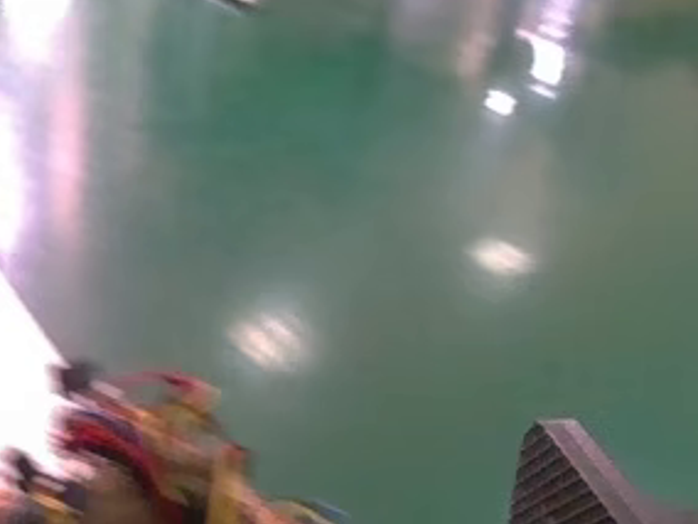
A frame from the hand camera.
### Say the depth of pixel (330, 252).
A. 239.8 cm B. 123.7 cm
A.

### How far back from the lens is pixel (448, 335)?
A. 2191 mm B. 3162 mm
A.

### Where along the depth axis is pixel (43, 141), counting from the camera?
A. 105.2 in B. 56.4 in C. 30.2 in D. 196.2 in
A.

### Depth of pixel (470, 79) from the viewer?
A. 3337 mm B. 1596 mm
A.

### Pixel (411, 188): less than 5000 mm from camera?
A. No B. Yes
B.

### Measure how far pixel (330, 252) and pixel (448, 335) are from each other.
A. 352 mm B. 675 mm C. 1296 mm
A.

